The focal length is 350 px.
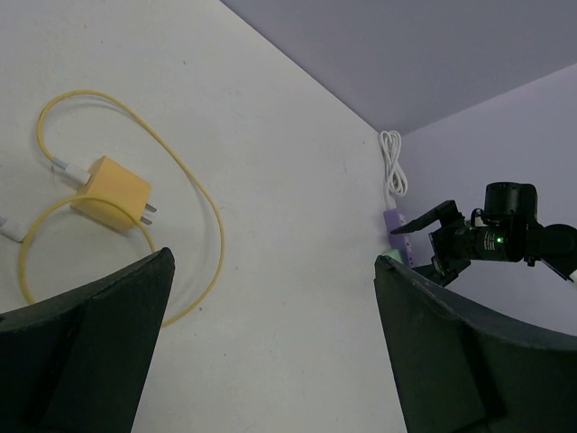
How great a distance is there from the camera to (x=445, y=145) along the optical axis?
870 mm

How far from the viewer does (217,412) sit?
12.04 inches

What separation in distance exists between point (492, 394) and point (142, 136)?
1.075 feet

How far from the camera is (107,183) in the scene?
25.4cm

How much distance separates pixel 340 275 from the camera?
0.54 m

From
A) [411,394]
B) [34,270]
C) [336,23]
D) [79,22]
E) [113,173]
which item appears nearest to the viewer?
[411,394]

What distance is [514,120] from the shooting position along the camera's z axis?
783 millimetres

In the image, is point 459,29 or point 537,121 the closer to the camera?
point 459,29

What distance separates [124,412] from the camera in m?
0.11

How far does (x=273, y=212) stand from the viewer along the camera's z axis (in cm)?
45.1

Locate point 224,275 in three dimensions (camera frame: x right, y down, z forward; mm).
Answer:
(-63, 57, 355)

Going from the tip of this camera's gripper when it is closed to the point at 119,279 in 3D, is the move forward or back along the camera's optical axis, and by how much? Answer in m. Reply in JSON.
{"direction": "back", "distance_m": 0.041}

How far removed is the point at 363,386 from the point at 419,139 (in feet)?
2.13

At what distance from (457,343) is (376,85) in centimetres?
72.0

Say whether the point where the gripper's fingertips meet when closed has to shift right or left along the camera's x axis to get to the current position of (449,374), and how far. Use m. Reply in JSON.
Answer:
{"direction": "right", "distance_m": 0.043}

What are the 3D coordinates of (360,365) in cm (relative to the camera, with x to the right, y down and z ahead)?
(10.7, 21.5, 51.5)

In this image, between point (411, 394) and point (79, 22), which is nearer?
point (411, 394)

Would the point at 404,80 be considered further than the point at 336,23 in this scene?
Yes

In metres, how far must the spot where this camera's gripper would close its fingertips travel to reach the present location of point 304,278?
0.32

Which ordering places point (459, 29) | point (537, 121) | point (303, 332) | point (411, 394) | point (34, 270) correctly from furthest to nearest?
point (537, 121) > point (459, 29) > point (303, 332) > point (34, 270) > point (411, 394)

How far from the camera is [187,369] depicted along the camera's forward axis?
0.29m

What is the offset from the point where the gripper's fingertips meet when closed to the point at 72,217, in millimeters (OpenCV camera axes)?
(-150, -18, 104)

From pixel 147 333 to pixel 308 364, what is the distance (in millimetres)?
334

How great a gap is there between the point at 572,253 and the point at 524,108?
0.45 metres

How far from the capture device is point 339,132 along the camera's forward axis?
0.69m

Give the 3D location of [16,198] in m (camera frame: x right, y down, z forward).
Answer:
(-0.178, -0.013, 0.230)

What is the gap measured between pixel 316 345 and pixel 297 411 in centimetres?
8.4
